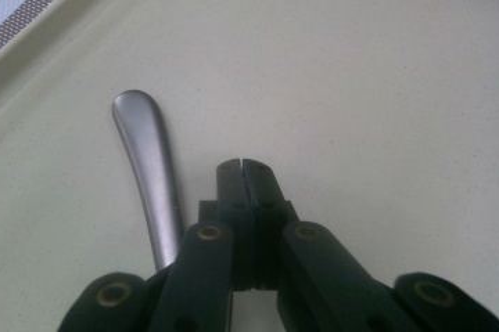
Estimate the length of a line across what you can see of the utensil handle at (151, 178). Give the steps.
True span ≈ 1.5 cm
Edge pixels: (137, 182), (174, 172)
Apparent span = √((174 - 137)² + (182 - 172)²) = 38 px
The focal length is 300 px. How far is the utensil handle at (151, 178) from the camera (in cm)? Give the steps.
Depth = focal length × true span / apparent span = 300 × 1.5 / 38 = 11.8 cm
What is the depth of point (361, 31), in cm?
14.8
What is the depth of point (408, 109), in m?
0.135
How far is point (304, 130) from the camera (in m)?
0.129
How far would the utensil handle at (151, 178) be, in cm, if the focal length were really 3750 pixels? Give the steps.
Depth = focal length × true span / apparent span = 3750 × 1.5 / 38 = 148.0 cm
